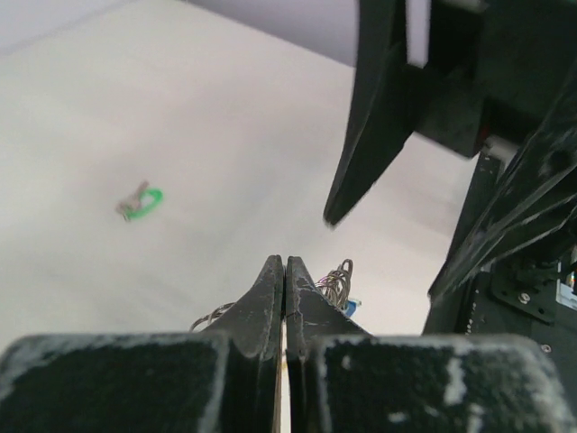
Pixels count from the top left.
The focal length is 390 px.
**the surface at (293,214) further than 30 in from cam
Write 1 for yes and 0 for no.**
0

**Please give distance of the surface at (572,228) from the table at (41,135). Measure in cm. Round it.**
approx. 61 cm

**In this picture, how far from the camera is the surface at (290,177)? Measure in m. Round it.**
approx. 0.50 m

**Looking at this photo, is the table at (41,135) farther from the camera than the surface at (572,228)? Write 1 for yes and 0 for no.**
1

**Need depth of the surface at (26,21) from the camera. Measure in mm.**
approx. 599 mm

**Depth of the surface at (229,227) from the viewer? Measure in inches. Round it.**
approx. 17 in

